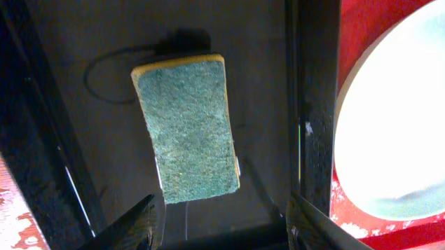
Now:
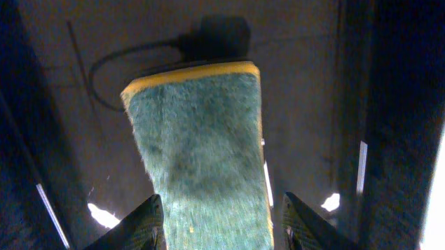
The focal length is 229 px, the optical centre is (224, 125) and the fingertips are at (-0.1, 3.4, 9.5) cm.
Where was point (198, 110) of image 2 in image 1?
[185, 85]
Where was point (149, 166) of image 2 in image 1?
[151, 125]
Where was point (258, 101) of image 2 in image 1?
[224, 78]
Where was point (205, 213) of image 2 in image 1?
[190, 161]
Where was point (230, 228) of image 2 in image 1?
[208, 169]
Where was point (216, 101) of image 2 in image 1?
[197, 79]
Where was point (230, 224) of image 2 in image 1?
[208, 166]
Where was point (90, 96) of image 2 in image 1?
[86, 88]
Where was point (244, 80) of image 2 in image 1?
[215, 65]
